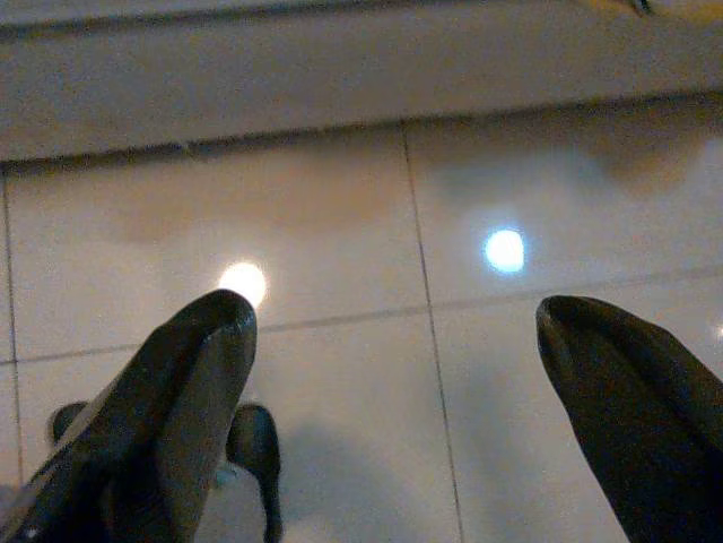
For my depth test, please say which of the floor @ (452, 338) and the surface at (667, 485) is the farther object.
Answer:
the floor @ (452, 338)
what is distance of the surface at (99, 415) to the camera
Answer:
about 6.2 cm
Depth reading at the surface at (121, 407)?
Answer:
about 6.2 cm
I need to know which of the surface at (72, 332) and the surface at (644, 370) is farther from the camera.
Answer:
the surface at (72, 332)
